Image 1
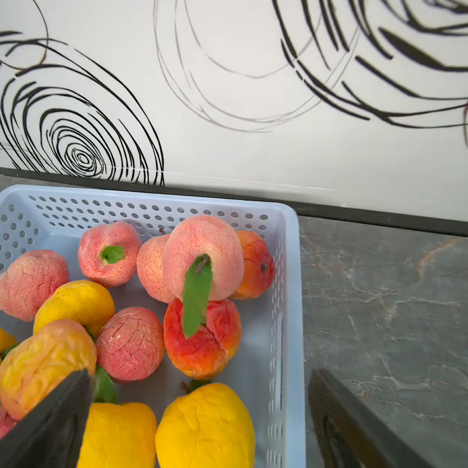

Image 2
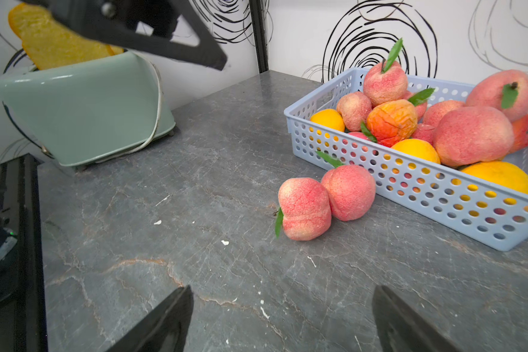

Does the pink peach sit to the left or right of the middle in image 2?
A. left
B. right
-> B
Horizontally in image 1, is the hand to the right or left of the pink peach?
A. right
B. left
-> A
